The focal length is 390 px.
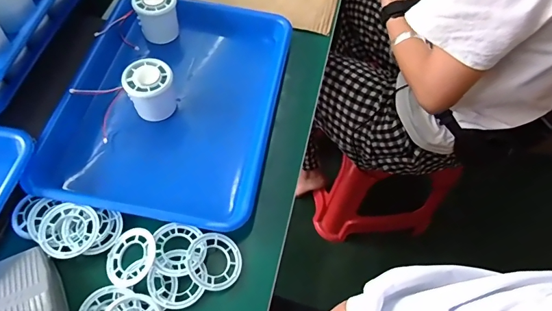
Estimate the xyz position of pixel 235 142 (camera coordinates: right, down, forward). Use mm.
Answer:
(-51, -16, 485)

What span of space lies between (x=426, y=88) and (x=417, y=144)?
194 millimetres

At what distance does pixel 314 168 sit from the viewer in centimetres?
112.7

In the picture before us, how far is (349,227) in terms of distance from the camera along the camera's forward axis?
116.6cm

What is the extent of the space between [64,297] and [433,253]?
113.9 cm

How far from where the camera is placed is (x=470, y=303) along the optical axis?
26.4 centimetres

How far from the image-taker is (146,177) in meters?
0.461

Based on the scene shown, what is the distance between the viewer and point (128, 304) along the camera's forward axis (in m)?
0.379

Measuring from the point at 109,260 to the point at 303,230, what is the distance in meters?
0.865

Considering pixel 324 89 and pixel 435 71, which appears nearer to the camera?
pixel 435 71

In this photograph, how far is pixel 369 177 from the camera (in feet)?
3.106

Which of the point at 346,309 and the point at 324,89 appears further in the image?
the point at 324,89

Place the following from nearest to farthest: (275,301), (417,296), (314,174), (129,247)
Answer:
(417,296), (129,247), (275,301), (314,174)

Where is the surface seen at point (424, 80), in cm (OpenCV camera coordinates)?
(21.4, -10.8, 56.3)

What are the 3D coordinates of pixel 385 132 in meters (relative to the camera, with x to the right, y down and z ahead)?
(0.214, -0.045, 0.761)

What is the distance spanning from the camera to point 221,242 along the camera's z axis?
16.25 inches

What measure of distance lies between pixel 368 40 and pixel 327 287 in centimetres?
71.7

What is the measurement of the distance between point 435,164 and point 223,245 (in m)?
0.551

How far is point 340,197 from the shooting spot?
110.4 cm

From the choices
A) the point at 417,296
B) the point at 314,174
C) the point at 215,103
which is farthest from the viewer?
the point at 314,174

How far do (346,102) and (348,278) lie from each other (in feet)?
2.037

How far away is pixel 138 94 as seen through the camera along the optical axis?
0.446 meters

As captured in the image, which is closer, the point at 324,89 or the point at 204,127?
the point at 204,127
